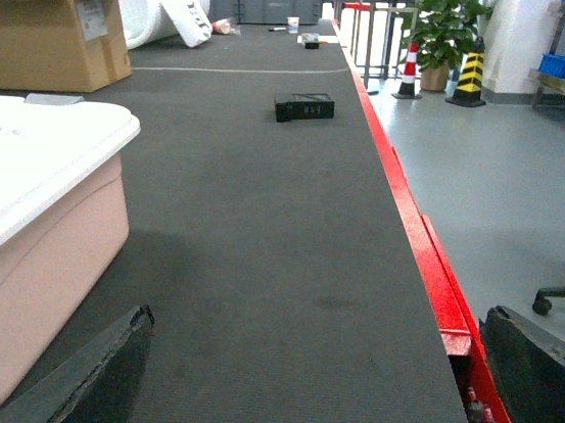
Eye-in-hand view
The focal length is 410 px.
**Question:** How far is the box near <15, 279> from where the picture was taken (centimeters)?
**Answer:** 29 centimeters

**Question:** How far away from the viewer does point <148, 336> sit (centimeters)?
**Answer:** 10 centimeters

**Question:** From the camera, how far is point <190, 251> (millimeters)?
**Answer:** 488 millimeters

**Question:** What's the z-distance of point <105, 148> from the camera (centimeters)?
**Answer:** 38 centimeters

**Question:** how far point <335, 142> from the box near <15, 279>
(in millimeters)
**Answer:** 642 millimeters

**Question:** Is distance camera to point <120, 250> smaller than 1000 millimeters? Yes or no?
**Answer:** yes

